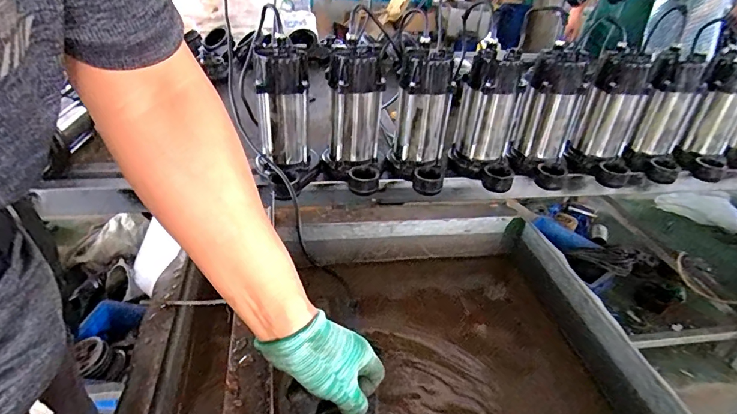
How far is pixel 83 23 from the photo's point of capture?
0.277m

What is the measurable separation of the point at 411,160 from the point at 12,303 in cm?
61.6

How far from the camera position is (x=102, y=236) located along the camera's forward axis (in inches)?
63.00

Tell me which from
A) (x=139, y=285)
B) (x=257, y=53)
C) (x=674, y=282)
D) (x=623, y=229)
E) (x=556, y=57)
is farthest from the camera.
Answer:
(x=623, y=229)

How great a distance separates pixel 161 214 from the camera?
36.5 centimetres

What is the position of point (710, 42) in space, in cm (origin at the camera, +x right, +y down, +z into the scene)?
(82.2, -39.5, 102.0)

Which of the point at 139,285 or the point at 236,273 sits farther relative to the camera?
the point at 139,285

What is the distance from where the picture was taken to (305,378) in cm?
38.2

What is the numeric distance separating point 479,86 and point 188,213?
0.580 metres

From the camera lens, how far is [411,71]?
721mm

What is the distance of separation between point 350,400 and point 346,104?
0.508 meters

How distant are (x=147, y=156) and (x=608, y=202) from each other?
212.8cm

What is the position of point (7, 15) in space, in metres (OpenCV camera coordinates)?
(-0.188, -0.099, 0.220)

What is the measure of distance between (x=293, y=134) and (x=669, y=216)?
234.4cm

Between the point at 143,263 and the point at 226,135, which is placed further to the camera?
the point at 143,263

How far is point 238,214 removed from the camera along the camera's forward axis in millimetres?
370

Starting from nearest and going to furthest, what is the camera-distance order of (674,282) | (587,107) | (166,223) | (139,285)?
(166,223)
(587,107)
(139,285)
(674,282)

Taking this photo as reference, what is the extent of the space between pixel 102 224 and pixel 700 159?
1.885 meters

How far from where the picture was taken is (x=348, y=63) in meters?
0.703

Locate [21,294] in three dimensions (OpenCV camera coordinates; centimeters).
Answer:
(-30.3, 7.7, 37.0)

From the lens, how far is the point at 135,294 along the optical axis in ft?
4.444

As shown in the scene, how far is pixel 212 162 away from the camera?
0.363 m

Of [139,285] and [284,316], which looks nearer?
[284,316]
